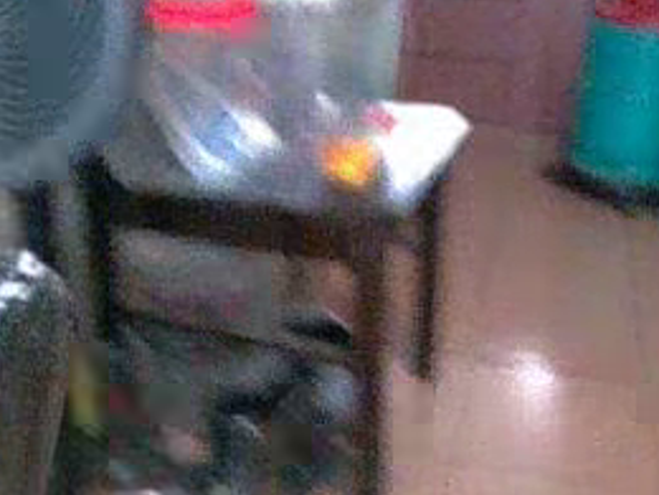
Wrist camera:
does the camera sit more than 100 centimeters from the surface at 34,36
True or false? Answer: False.
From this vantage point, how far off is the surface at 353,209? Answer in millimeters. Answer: 1138
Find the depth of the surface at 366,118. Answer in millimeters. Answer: 1296
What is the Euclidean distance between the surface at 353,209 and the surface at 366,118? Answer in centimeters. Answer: 20.0
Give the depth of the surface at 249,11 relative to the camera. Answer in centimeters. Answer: 102.2
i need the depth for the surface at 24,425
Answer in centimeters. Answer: 9.0
